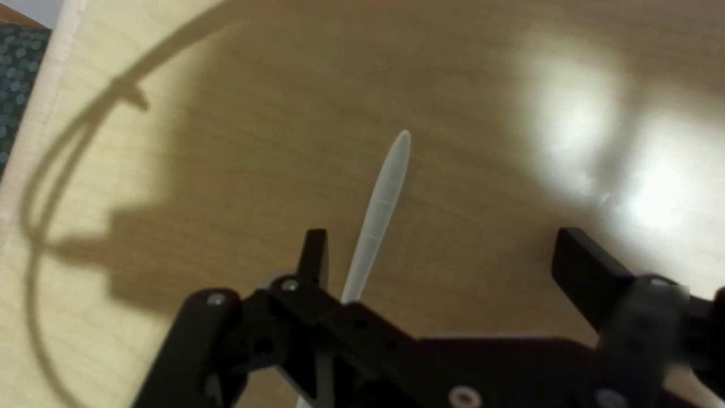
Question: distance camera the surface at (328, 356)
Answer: About 0.094 meters

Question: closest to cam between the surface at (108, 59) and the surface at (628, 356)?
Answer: The surface at (628, 356)

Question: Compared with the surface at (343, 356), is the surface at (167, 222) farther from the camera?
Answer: Yes

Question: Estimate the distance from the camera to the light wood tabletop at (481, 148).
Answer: About 0.168 meters

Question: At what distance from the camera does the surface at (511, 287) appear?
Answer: About 0.164 meters

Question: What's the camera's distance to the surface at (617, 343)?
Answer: About 0.086 meters

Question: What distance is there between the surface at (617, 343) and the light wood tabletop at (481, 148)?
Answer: About 0.097 meters

